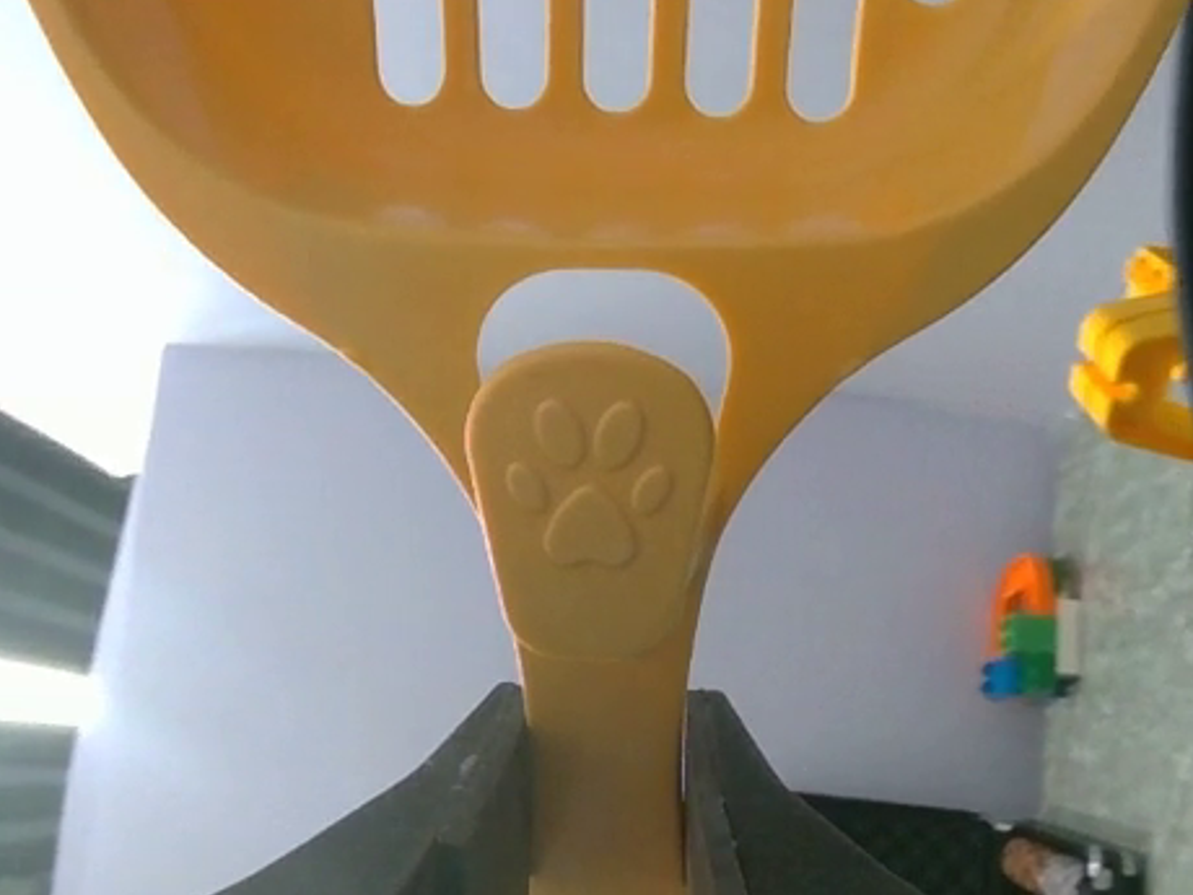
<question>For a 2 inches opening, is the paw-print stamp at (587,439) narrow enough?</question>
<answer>yes</answer>
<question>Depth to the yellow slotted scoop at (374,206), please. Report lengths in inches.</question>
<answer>4.2 inches, roughly.</answer>
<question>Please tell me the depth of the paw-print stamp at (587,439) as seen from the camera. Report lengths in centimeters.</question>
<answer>Depth: 10.7 centimeters.</answer>
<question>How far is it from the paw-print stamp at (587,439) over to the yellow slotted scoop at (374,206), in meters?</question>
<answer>They're about 0.030 meters apart.</answer>
